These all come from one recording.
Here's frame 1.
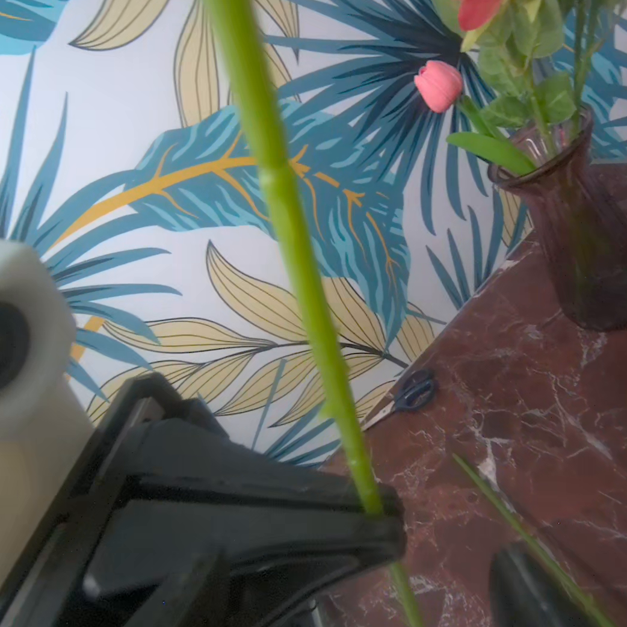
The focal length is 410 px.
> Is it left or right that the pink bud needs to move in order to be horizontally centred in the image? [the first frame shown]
left
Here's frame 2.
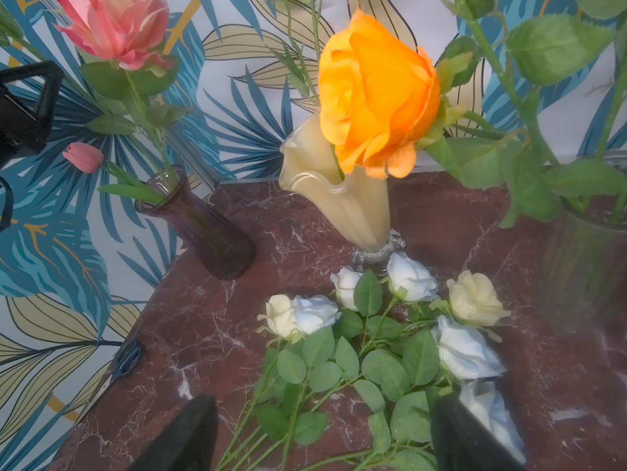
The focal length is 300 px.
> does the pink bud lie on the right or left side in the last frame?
left
